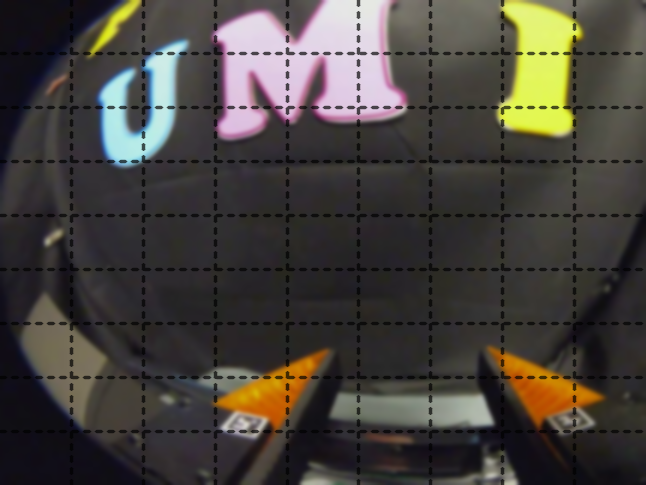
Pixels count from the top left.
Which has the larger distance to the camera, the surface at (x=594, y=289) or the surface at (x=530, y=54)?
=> The surface at (x=594, y=289)
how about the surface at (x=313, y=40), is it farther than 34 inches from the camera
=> No
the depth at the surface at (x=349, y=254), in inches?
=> Roughly 23.4 inches
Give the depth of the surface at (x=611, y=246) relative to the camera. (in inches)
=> Roughly 16.4 inches
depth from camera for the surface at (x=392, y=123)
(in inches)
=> Roughly 16.8 inches
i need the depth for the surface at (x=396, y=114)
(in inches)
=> Roughly 16.4 inches
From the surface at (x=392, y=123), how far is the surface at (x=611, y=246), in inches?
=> Roughly 25.7 inches
